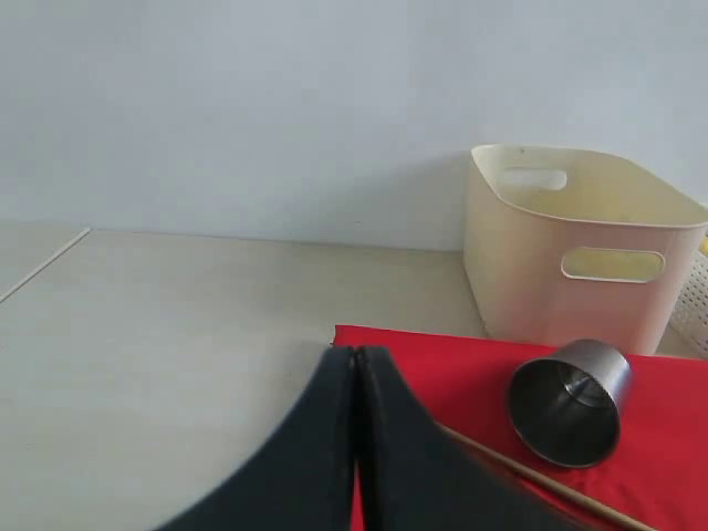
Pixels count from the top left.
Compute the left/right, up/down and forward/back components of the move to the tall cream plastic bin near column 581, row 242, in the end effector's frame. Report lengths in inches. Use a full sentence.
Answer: The gripper should go 7.0 inches right, 3.1 inches down and 11.7 inches forward.
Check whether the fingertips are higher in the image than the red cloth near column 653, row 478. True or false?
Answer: True.
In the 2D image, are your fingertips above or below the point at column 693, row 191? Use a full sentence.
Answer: In the 2D image, the fingertips are below the point at column 693, row 191.
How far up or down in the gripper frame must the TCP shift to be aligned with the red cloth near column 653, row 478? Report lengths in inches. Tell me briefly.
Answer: It's 7.6 inches down.
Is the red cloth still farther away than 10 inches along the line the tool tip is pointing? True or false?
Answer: False.
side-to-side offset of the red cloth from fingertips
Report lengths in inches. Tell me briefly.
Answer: Close to 7.5 inches right.
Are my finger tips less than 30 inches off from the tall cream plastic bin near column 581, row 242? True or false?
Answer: True.
